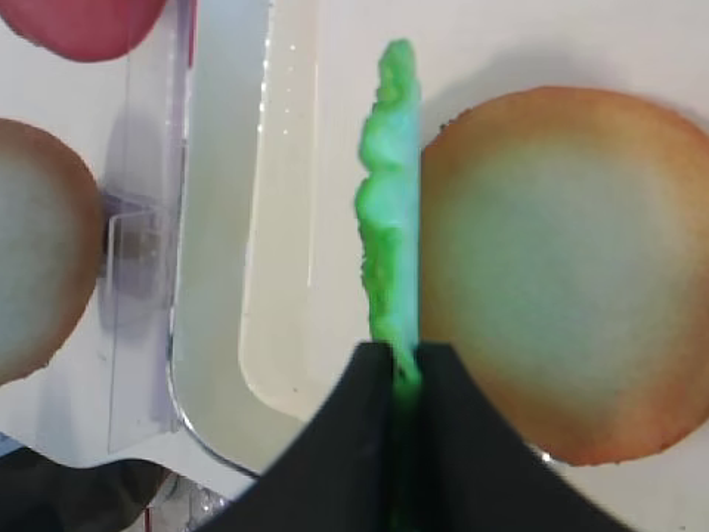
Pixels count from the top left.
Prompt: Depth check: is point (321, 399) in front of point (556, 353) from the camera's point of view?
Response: no

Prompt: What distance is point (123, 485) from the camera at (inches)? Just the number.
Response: 54.1

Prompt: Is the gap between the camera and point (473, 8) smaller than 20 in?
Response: yes

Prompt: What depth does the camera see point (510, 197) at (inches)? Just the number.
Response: 7.3

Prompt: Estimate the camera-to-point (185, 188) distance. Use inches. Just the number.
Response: 9.4

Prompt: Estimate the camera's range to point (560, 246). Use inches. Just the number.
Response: 7.1

